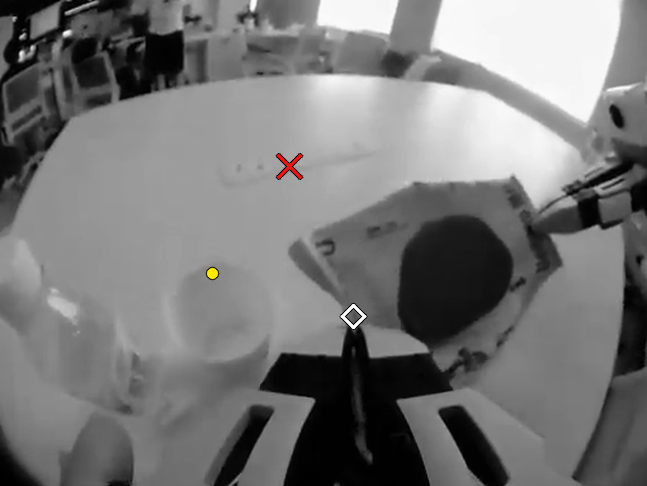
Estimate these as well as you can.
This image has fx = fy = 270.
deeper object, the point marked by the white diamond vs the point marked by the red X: The point marked by the red X.
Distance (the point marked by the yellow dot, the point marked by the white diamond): 0.100 m.
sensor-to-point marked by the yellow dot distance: 0.172 m.
